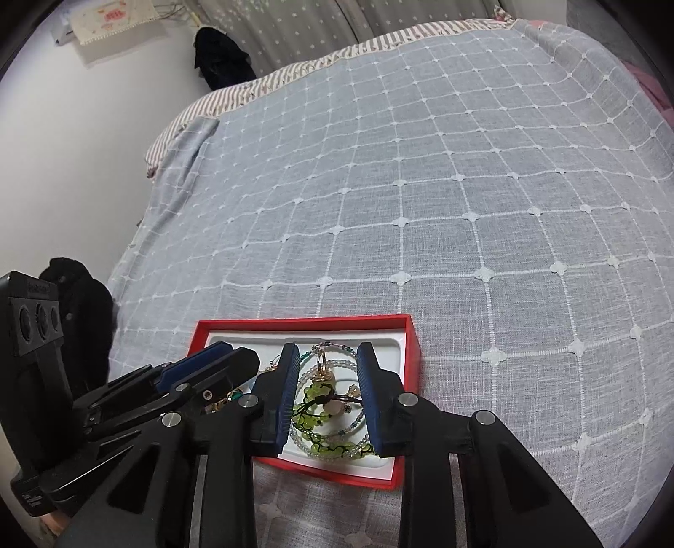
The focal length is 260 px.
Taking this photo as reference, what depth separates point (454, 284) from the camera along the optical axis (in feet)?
0.632

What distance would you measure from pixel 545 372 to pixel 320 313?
0.191 m

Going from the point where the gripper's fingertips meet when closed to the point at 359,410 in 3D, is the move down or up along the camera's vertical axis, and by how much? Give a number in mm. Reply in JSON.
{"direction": "down", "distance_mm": 35}

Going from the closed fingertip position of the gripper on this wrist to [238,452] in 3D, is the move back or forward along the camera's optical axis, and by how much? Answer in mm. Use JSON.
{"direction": "back", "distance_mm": 73}

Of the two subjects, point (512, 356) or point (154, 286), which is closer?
point (512, 356)

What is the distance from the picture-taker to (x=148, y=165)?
76.3 centimetres

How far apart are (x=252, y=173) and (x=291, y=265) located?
0.366 metres

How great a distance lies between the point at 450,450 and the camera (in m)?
0.060

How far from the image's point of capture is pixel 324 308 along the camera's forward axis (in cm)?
23.1

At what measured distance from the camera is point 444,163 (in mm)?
286

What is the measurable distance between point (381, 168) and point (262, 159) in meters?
0.357

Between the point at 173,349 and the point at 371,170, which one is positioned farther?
the point at 371,170

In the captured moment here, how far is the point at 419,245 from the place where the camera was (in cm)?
22.9

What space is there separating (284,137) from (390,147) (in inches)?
13.42

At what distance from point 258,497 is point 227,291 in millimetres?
236

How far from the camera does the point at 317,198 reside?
0.340 metres

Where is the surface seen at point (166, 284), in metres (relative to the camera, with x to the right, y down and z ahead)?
(-0.298, -0.002, 0.404)

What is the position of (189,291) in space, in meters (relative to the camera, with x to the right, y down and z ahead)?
(-0.214, 0.009, 0.353)

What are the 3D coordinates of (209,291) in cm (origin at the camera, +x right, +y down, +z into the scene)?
(-16.5, 0.7, 32.7)

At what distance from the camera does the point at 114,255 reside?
48.71 inches

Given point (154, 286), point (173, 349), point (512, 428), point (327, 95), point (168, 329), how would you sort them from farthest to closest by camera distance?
1. point (327, 95)
2. point (154, 286)
3. point (168, 329)
4. point (173, 349)
5. point (512, 428)

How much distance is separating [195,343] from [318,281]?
13.0cm

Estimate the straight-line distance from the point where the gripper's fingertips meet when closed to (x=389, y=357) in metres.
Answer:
0.036

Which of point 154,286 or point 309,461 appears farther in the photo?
point 154,286

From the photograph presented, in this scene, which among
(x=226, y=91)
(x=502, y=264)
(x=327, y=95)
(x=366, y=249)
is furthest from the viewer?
(x=226, y=91)

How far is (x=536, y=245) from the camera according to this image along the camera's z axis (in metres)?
0.174

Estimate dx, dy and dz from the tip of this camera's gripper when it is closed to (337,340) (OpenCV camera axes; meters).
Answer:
(0.003, -0.002, 0.031)
